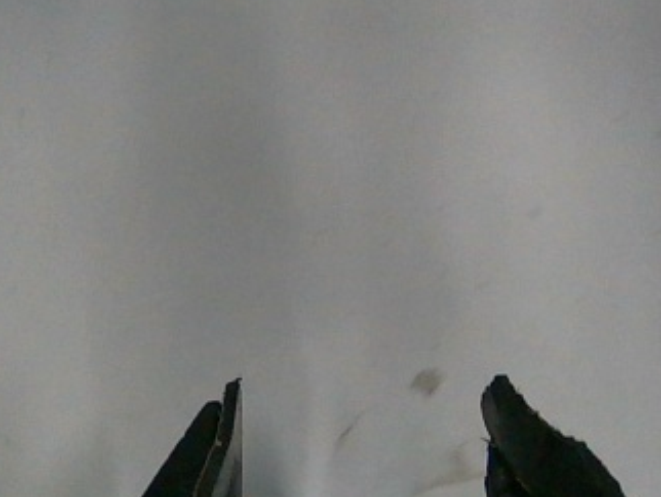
In this picture, how far from the camera is the surface at (542,290)?
The surface at (542,290) sits about 176 mm away.

The surface at (140,321) or the surface at (545,452): which one is nearer the camera?
The nearer one is the surface at (545,452).

What's the range from the camera to the surface at (428,452)?
164 mm.

